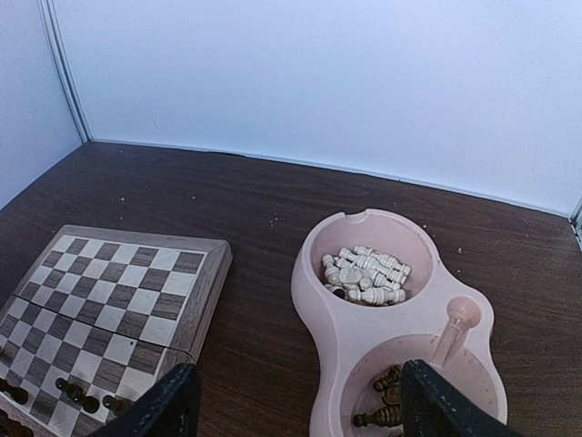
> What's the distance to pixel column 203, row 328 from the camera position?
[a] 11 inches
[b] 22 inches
[a] 11 inches
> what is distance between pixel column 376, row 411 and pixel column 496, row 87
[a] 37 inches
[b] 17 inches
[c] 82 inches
[b] 17 inches
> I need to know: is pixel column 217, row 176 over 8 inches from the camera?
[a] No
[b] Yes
[b] Yes
